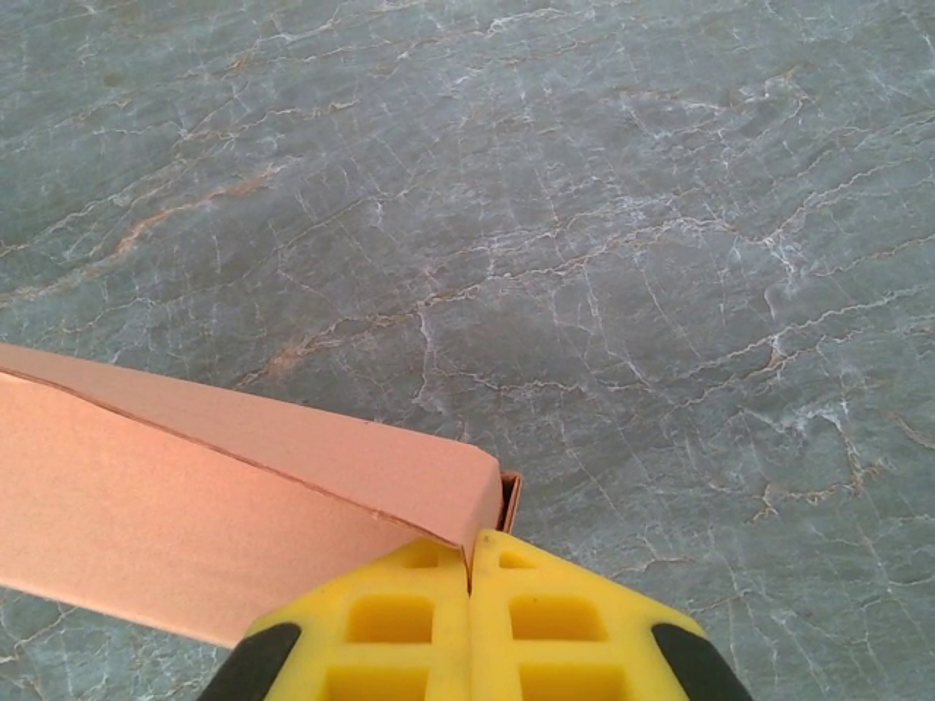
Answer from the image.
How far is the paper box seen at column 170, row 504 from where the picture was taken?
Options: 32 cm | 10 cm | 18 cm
10 cm
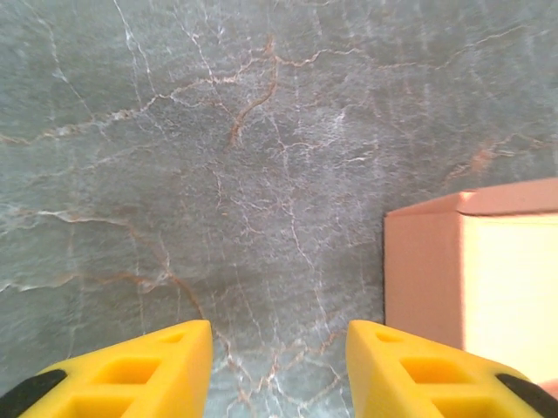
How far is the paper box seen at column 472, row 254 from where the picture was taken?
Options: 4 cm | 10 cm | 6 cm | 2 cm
10 cm
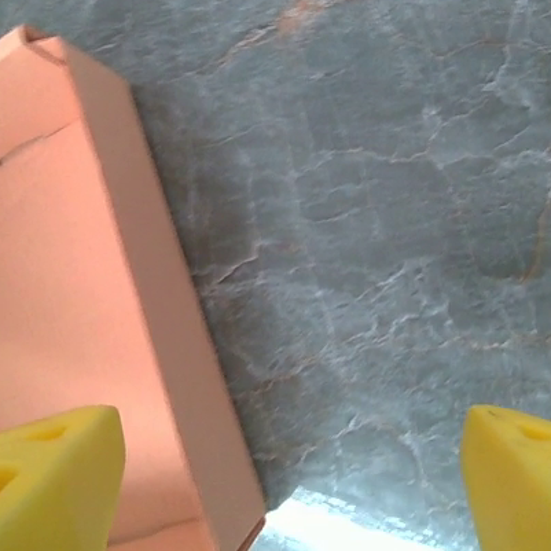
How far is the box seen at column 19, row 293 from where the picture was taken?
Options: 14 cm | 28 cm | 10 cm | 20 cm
20 cm
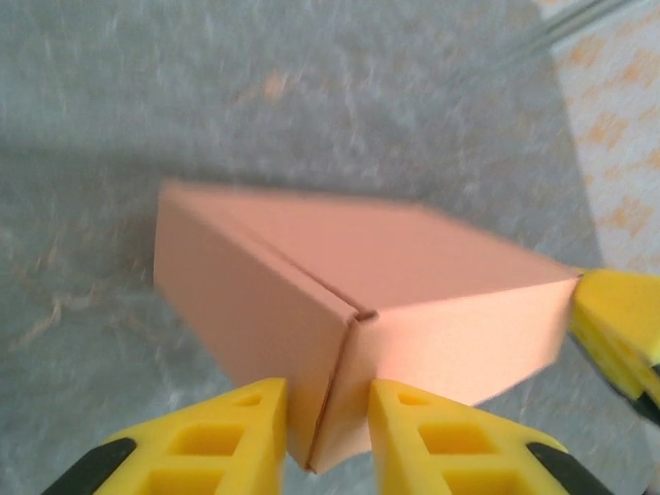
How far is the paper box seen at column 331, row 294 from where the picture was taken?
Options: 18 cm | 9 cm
9 cm
